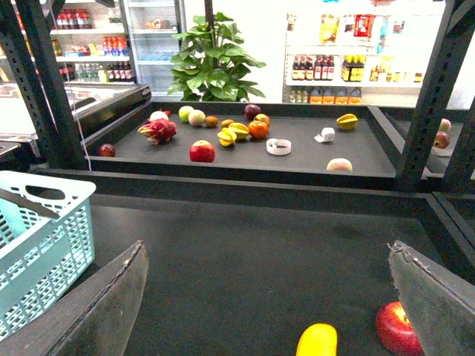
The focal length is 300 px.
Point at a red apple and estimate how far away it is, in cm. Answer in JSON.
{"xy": [202, 150], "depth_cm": 106.2}
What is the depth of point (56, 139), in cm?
90.9
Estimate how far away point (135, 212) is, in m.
0.84
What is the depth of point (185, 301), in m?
0.58
